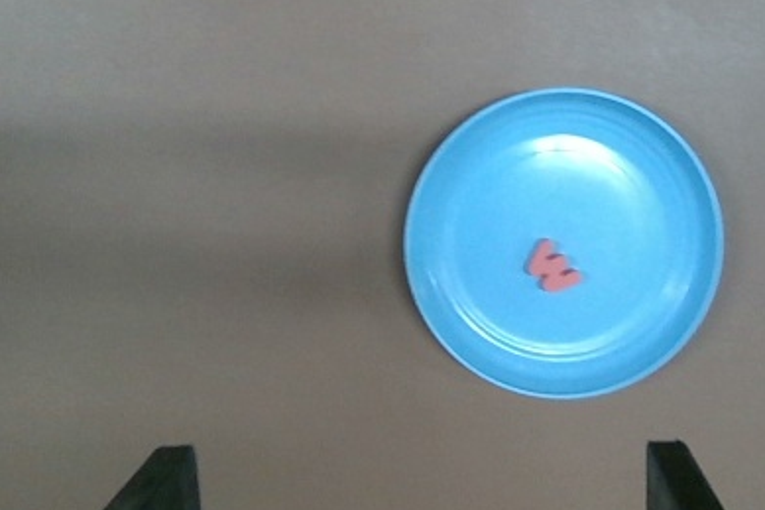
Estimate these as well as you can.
Projected onto the approach axis, the distance from the fingertips to the blue plate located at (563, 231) comes to 32.8 centimeters.
I need to move sideways to line up with the blue plate, and the move is 7.1 centimeters to the right.
